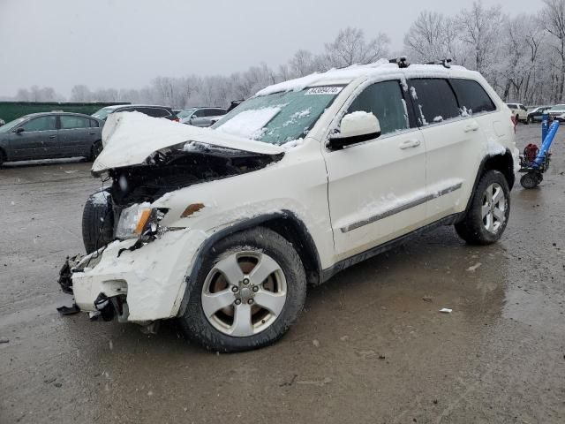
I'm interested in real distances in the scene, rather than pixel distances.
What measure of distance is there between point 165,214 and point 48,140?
12342 millimetres

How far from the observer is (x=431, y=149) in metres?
4.03

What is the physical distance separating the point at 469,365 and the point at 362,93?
2088 mm

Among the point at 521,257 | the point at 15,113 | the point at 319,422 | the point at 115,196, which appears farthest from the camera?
the point at 15,113

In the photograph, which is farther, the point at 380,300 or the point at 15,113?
the point at 15,113

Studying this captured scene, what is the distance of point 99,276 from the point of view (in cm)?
269

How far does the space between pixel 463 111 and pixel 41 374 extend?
411 cm

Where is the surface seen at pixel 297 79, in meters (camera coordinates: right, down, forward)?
(0.14, -1.20, 4.31)

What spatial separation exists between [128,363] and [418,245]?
3294 millimetres

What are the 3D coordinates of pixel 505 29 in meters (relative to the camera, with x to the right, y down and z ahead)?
(29.43, -24.07, 62.66)

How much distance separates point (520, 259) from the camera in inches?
176

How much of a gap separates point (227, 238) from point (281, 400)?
96 centimetres

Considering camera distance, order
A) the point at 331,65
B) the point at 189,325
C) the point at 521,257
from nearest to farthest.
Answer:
the point at 189,325 → the point at 521,257 → the point at 331,65

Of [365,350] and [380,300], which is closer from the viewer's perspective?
[365,350]

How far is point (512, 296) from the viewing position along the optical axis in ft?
12.1

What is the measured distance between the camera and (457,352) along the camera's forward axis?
2883 mm

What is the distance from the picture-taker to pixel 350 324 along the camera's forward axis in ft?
10.9

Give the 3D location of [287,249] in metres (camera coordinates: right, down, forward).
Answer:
(0.03, 0.24, 3.03)

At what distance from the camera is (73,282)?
2832 millimetres

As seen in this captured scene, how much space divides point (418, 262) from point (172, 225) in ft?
8.82

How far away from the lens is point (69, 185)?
9.93 metres

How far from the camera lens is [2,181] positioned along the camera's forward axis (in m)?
10.9

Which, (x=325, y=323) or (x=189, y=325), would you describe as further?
(x=325, y=323)
